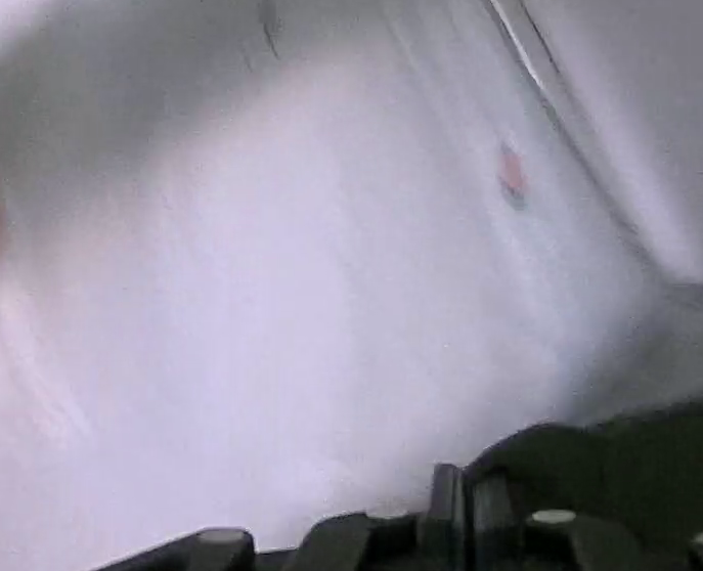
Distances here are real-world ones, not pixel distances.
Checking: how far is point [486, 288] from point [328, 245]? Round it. Just about 0.15 meters.
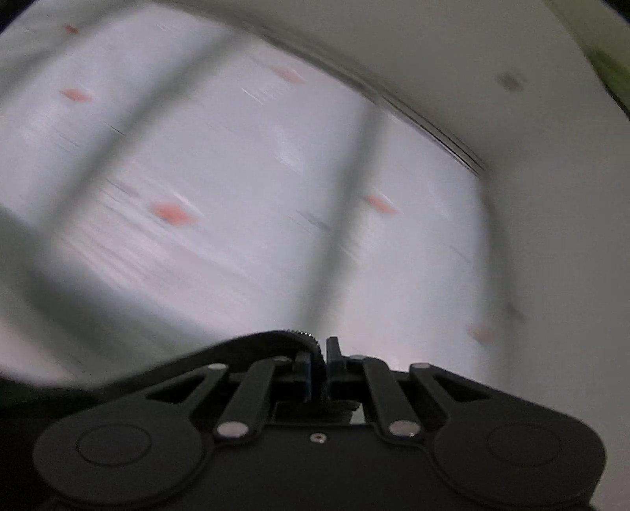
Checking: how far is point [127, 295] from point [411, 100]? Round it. Just about 1.06 meters.
